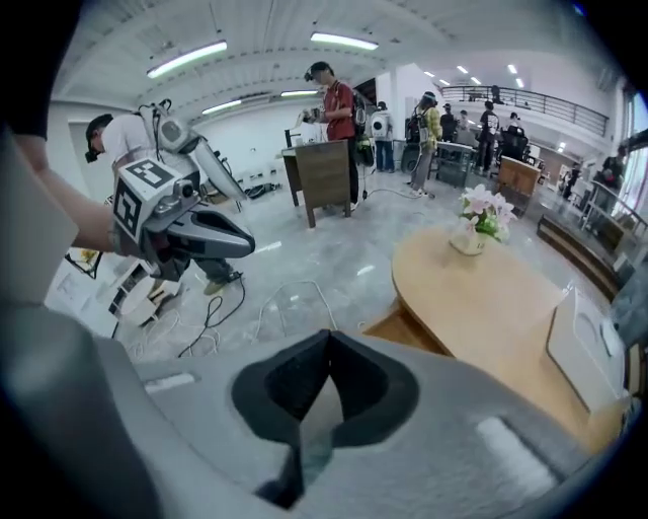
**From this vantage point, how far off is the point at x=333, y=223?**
1.59 m

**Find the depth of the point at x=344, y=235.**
1.39 m

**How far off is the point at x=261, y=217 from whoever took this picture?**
2.01 m

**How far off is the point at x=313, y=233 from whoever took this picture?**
1.48 m

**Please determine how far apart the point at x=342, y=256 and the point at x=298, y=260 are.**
0.35 m

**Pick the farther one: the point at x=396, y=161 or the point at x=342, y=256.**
The point at x=396, y=161

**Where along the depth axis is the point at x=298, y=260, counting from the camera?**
1.20 m

